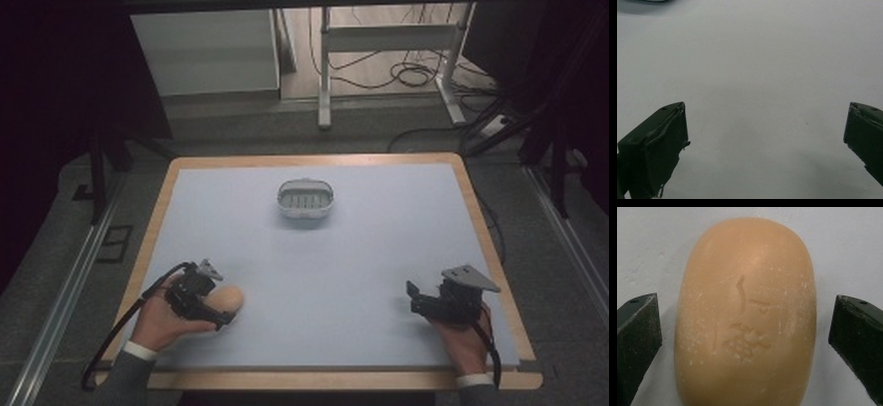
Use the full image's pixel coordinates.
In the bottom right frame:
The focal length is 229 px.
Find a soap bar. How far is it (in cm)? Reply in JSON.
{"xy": [746, 326], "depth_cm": 8.1}
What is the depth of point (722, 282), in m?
0.085
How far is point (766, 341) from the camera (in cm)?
8.1
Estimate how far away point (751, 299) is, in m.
0.081
